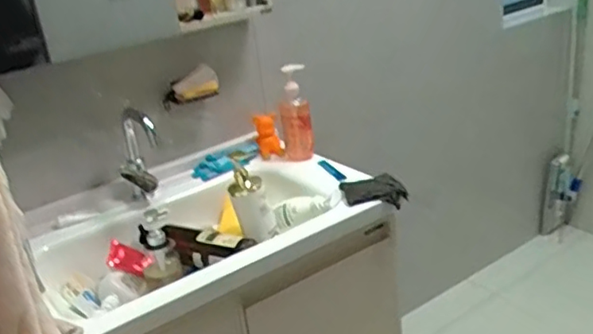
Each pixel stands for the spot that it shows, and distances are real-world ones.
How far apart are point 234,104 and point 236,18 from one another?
26.8cm

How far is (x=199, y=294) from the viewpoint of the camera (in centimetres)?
103.2

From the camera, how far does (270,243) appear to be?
1.14 meters

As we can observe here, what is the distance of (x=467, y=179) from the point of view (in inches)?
100.70

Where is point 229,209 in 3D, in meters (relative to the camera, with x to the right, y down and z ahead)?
(-0.148, 0.093, 1.332)

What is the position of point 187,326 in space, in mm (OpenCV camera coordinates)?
(-185, 272, 1036)

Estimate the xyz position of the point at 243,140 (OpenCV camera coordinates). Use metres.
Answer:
(-0.140, -0.071, 1.606)

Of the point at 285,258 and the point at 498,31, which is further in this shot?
the point at 498,31

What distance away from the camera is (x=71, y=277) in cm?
129.0

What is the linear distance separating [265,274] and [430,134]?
4.911ft

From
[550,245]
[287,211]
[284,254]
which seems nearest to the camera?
[284,254]

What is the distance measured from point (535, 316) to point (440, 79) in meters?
0.92

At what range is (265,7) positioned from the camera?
1.45 m

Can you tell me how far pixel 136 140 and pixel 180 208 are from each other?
0.639ft

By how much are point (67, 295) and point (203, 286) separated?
0.33 meters

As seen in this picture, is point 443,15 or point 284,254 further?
point 443,15

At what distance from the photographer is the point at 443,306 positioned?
2164 mm

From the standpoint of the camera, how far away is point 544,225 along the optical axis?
8.451 ft

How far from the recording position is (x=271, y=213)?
4.225 feet

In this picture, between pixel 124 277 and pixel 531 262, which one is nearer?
pixel 124 277

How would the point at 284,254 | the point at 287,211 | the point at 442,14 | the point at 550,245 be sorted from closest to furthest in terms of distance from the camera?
the point at 284,254 → the point at 287,211 → the point at 442,14 → the point at 550,245

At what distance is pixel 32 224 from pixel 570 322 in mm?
1720

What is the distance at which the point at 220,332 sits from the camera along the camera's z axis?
1.08 meters
